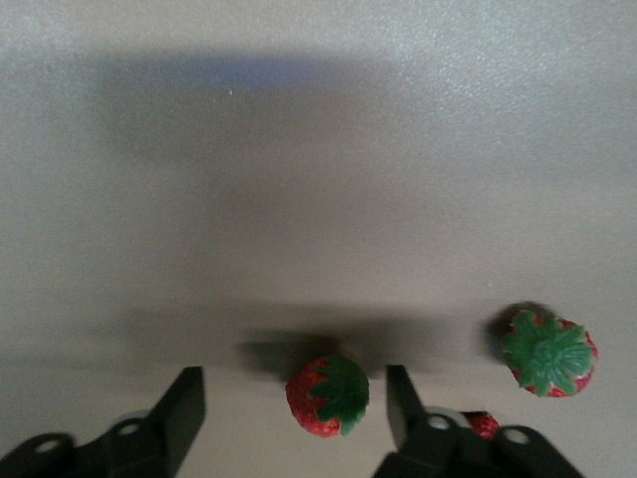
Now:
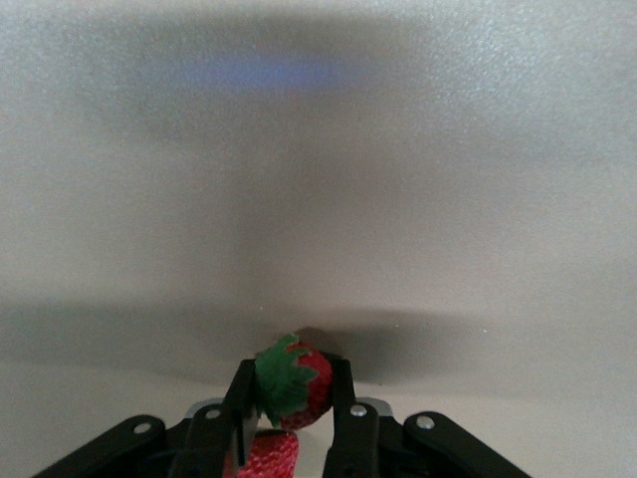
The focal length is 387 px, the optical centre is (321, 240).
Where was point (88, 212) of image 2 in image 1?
[341, 192]
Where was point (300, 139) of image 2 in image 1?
[574, 118]
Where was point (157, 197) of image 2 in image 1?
[418, 176]
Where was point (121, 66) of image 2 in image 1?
[418, 46]
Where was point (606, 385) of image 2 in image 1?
out of view
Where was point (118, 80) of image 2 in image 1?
[411, 59]
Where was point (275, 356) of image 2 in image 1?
[521, 330]
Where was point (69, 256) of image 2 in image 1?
[307, 238]
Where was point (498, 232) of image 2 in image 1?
out of view
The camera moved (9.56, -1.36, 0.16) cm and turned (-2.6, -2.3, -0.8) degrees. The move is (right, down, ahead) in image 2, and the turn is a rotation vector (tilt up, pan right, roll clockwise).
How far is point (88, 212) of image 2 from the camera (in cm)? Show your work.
Match in image 1: (341, 192)
Lens distortion: small
With the camera's turn undone = (341, 192) rotated by (2.6, 2.3, 0.8) degrees = (358, 174)
Disparity in x = 358 − 88 = 270 px
Pixels from centre = 358 − 321 = 37 px
Depth = (focal length × move right − pixels from centre × move ahead) ÷ disparity = (387 × 9.56 − 37 × 0.16) ÷ 270 = (3699.72 − 5.92) ÷ 270 = 3693.8 ÷ 270 = 13.7 cm
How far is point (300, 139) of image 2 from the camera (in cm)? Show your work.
Match in image 1: (574, 118)
Lens distortion: small
With the camera's turn undone = (574, 118) rotated by (2.6, 2.3, 0.8) degrees = (603, 98)
Disparity in x = 603 − 300 = 303 px
Pixels from centre = 603 − 321 = 282 px
Depth = (focal length × move right − pixels from centre × move ahead) ÷ disparity = (387 × 9.56 − 282 × 0.16) ÷ 303 = (3699.72 − 45.12) ÷ 303 = 3654.6 ÷ 303 = 12.1 cm
